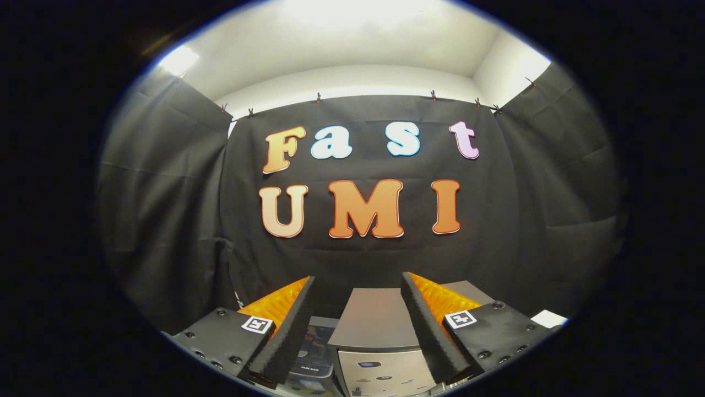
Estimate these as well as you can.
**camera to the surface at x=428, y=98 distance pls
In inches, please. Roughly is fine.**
39in.

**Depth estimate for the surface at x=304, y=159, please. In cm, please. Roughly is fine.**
100cm.

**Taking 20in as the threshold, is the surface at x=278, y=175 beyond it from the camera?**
Yes.

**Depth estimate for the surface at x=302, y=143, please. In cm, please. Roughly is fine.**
103cm.

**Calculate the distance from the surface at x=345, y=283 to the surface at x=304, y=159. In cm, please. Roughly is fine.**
84cm.

